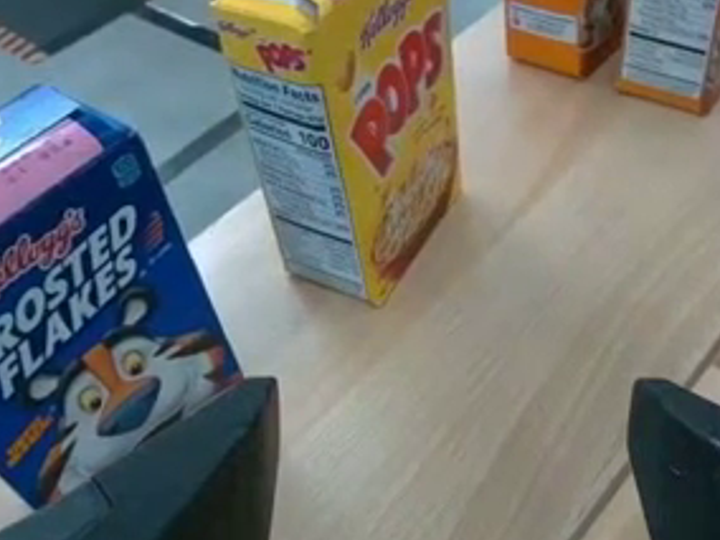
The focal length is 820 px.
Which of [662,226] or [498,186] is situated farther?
[498,186]

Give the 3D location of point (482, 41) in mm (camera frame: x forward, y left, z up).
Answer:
(417, -63, 116)

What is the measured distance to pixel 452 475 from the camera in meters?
0.254

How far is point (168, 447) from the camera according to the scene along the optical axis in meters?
0.083

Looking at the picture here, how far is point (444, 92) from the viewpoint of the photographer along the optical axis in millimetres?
299

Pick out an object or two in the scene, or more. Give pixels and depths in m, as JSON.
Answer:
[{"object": "blue cereal box", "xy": [21, 295], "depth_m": 0.191}]

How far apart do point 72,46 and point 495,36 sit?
2.455 metres

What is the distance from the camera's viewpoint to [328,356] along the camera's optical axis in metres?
0.294

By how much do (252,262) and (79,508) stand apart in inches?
10.44

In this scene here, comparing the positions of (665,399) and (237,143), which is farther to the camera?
(237,143)

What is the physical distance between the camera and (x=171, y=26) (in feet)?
8.501

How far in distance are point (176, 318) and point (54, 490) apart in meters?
0.057

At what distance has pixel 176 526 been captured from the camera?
0.226 ft

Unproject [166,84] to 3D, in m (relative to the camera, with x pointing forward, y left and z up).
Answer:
(2.364, 0.551, 0.527)

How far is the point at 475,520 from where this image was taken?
0.796 feet

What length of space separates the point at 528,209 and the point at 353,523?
0.148m

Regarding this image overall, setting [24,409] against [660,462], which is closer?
[660,462]

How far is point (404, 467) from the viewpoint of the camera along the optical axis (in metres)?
0.258
